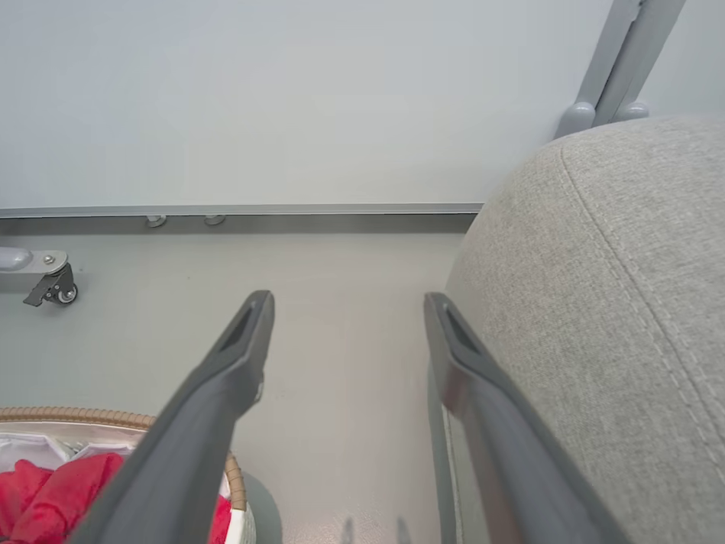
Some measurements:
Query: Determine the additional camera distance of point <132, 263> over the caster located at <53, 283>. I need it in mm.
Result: approximately 98 millimetres
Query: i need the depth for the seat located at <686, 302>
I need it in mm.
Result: approximately 151 millimetres
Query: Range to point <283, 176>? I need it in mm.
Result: approximately 555 millimetres
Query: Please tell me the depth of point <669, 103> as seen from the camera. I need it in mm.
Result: approximately 481 millimetres
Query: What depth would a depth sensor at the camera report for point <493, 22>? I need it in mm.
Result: approximately 416 millimetres
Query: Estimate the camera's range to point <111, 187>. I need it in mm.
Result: approximately 561 millimetres
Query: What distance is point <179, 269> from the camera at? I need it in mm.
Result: approximately 605 millimetres
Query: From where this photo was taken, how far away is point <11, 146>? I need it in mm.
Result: approximately 502 millimetres
